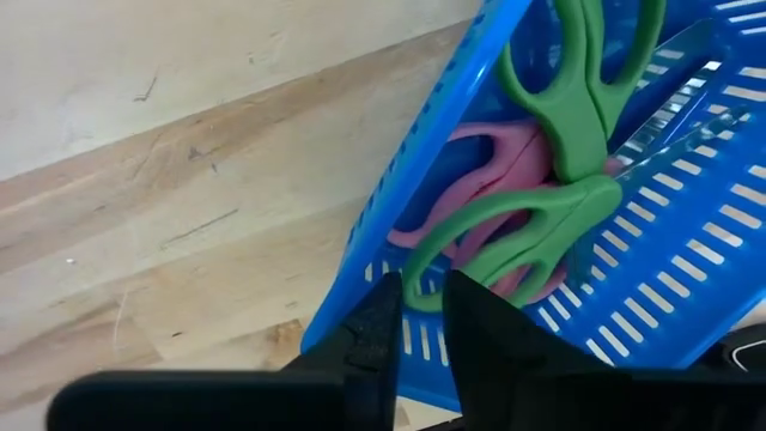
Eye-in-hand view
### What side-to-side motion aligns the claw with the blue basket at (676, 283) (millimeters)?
Probably 85 millimeters to the right.

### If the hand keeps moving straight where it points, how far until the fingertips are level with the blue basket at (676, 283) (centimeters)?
1.5 centimeters more.

